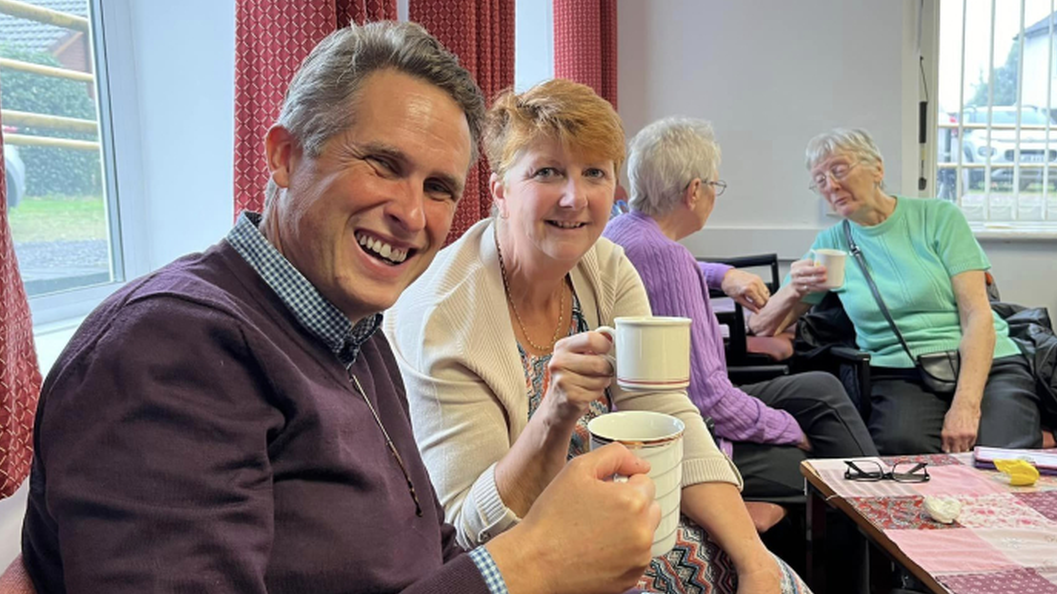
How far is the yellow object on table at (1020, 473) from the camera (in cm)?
147.8
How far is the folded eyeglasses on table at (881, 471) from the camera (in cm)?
152.0
